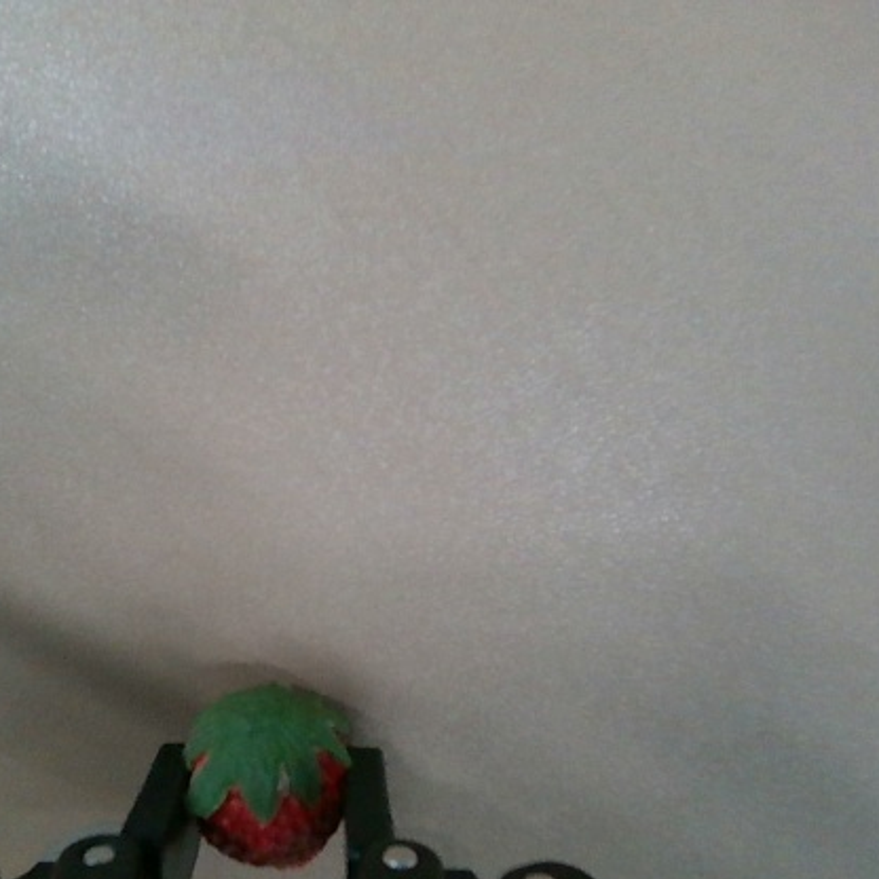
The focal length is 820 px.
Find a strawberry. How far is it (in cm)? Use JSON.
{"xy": [269, 774], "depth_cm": 13.7}
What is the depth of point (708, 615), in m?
0.155
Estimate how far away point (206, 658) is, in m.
0.152
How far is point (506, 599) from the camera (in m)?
0.153
